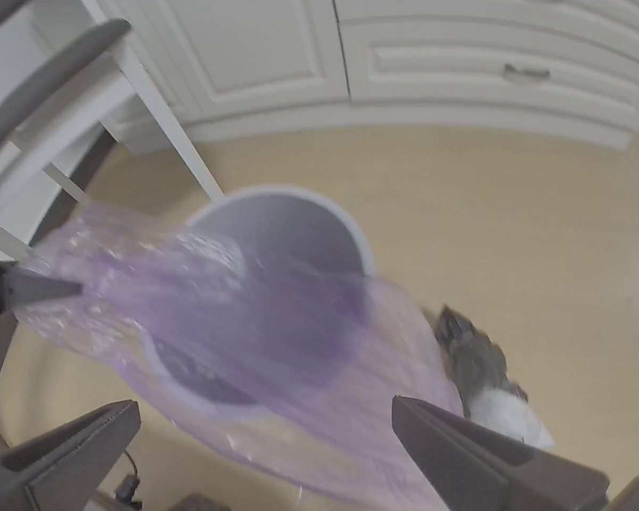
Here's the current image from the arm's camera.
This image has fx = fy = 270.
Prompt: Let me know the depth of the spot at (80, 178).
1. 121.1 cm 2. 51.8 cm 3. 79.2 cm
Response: 3

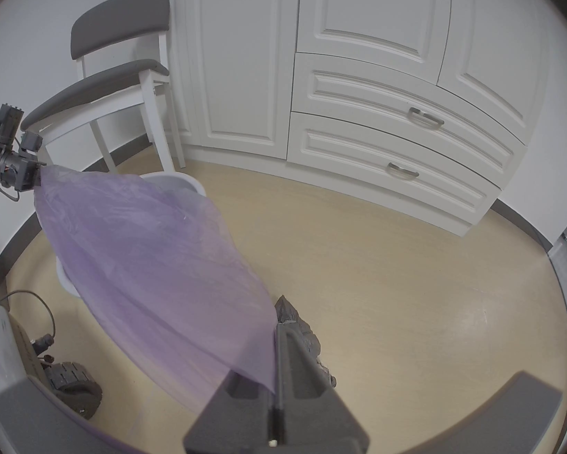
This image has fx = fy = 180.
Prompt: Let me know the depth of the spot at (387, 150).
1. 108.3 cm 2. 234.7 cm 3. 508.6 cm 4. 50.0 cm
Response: 4

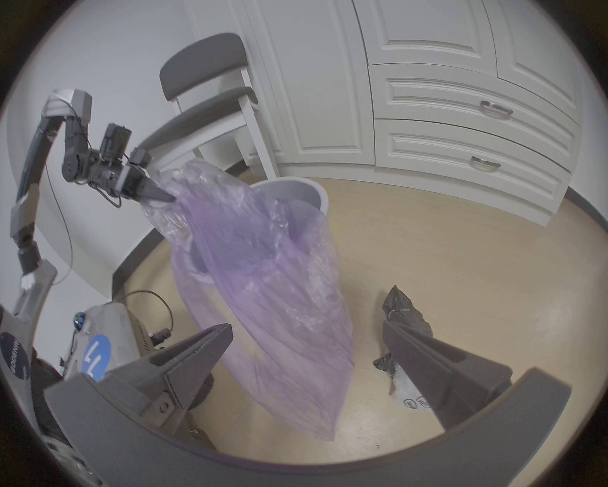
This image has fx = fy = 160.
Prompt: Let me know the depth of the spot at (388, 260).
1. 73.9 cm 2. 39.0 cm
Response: 2

